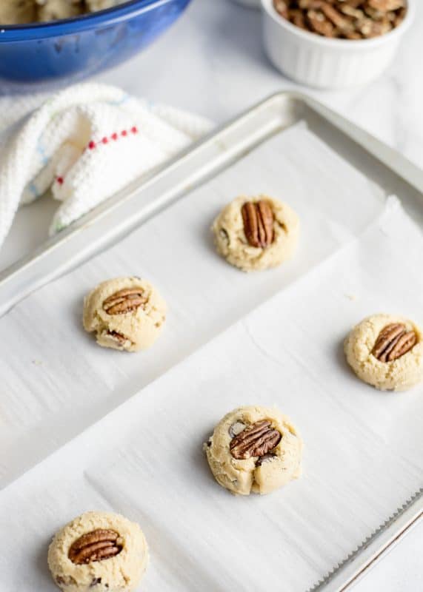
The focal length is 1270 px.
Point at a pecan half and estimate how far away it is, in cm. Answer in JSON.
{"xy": [95, 547], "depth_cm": 66.1}
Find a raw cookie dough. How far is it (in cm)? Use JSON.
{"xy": [255, 451], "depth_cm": 69.7}
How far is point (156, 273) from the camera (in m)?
0.782
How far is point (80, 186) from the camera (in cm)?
79.2
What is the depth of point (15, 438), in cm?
70.9
